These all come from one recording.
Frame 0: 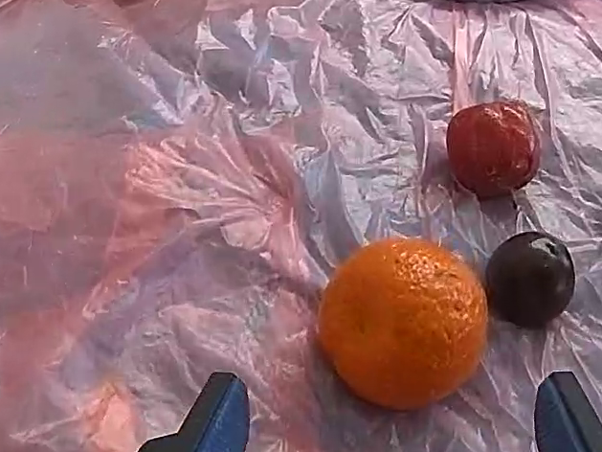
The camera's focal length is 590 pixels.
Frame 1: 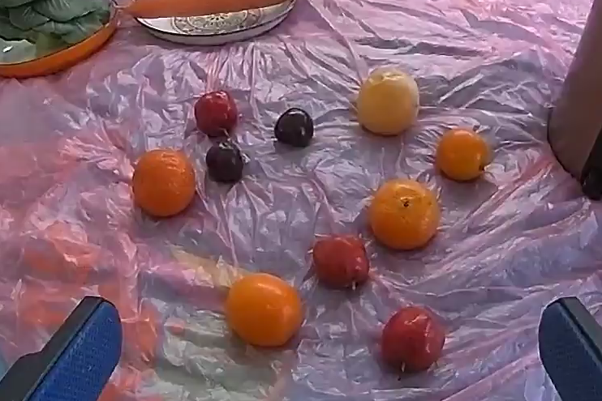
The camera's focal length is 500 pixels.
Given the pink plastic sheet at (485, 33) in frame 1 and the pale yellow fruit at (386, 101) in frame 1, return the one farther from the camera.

The pink plastic sheet, it's more distant.

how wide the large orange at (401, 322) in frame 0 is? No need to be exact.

It's about 0.04 m across.

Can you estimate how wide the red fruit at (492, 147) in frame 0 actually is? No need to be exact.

About 0.03 m, judging by the image.

